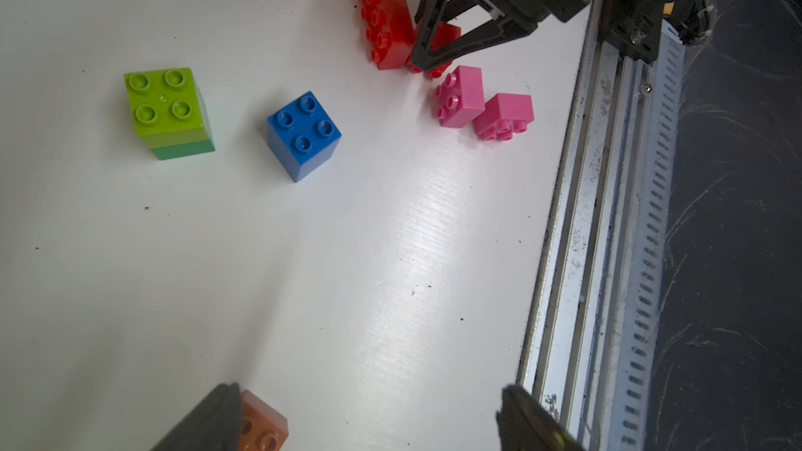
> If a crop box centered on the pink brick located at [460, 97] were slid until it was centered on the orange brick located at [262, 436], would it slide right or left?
left
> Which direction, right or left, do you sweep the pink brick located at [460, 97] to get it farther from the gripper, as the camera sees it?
right
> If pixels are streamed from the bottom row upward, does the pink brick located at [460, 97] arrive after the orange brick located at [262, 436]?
yes
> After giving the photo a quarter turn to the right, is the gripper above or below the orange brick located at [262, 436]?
below
